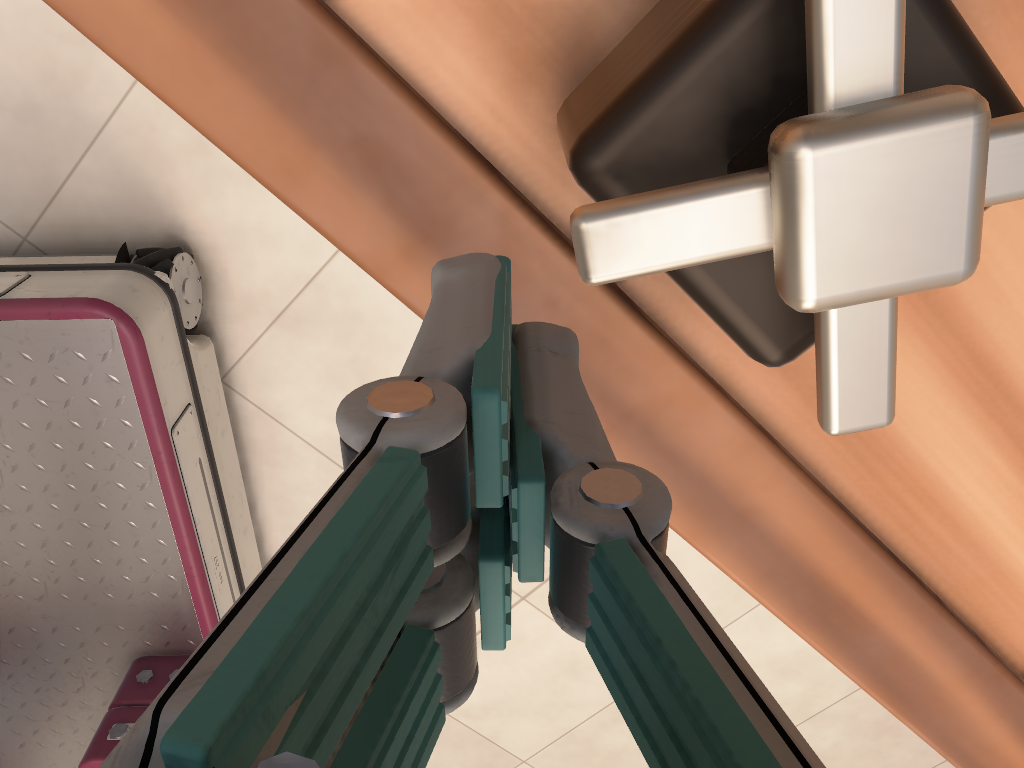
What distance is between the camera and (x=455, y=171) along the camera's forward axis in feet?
0.74

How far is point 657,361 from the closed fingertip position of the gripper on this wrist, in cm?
13.2

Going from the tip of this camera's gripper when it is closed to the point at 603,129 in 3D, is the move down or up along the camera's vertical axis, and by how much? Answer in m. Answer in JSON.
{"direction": "up", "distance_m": 0.059}

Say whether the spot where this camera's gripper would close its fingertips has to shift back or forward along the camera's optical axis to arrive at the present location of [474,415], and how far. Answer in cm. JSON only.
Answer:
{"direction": "back", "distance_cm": 3.7}

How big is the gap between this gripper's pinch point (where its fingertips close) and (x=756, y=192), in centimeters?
6.4

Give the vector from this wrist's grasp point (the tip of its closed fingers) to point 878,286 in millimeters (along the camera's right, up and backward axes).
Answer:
(68, 22, -12)

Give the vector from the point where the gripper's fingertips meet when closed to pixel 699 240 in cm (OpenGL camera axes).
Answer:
(3.7, 3.2, -2.0)

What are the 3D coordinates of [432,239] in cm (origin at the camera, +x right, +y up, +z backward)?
(-2.4, 4.3, -23.5)

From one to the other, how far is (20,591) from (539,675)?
83.1 centimetres

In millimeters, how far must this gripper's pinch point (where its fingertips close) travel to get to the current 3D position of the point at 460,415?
45

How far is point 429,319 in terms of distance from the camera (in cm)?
11.3

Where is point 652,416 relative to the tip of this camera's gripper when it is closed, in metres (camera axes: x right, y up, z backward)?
(0.048, -0.006, -0.133)

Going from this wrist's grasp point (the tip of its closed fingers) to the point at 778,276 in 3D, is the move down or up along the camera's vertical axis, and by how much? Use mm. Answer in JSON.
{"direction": "up", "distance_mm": 25}

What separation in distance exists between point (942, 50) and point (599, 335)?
12.0 centimetres

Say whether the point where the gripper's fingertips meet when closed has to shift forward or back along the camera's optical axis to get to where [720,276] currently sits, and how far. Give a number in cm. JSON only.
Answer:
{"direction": "forward", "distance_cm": 5.1}

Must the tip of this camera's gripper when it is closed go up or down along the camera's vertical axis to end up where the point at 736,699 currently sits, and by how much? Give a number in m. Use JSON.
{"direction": "down", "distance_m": 0.024}

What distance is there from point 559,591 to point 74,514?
0.99m

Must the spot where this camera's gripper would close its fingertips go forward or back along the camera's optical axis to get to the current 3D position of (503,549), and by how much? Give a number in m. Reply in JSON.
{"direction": "back", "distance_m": 0.025}

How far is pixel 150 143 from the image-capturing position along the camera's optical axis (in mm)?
957

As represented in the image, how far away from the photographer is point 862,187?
0.446 ft
